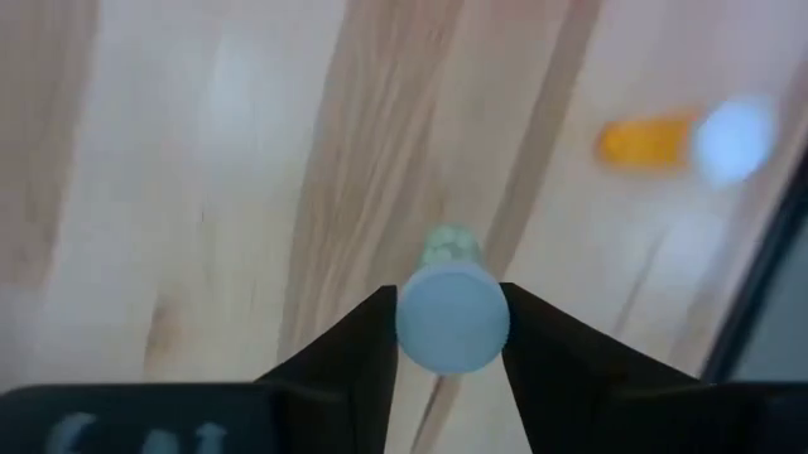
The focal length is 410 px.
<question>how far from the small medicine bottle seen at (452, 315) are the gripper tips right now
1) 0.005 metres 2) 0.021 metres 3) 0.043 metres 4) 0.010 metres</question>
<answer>2</answer>
